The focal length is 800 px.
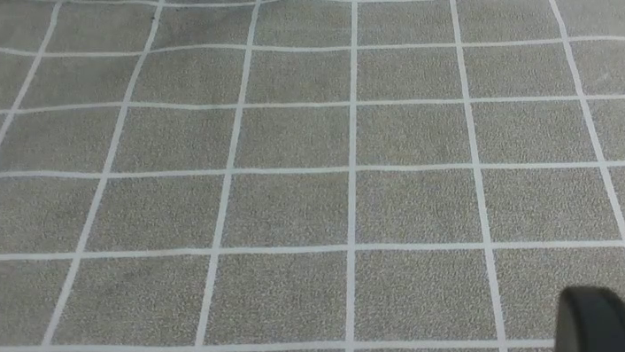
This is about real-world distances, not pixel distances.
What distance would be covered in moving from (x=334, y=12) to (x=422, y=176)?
11.8cm

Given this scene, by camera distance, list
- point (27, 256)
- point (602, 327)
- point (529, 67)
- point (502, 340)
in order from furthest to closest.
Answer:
point (529, 67), point (27, 256), point (502, 340), point (602, 327)

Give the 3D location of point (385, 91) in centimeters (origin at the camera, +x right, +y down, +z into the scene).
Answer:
(3.1, -3.6, 34.1)

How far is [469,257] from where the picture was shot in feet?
0.901

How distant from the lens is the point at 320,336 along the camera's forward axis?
257mm

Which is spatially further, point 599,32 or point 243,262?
point 599,32

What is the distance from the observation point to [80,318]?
269mm

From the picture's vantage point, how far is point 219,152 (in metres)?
0.320

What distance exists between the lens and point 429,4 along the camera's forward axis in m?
0.386

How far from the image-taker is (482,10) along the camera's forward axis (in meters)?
0.380

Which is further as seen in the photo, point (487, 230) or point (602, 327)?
point (487, 230)

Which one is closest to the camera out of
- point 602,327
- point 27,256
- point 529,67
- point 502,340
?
point 602,327

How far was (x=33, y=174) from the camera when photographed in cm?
31.9

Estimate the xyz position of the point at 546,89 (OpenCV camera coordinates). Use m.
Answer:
(0.099, -0.037, 0.335)

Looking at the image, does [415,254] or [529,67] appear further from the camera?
[529,67]

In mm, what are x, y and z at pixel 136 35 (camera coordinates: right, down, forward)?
(-82, -66, 382)

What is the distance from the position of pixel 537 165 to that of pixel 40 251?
0.607 ft

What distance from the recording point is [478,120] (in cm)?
32.4

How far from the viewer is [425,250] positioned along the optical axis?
0.912ft

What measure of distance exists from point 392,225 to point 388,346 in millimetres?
50

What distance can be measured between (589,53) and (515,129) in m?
0.063

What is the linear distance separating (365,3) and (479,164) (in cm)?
12.2

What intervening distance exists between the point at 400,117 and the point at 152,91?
10.8 centimetres
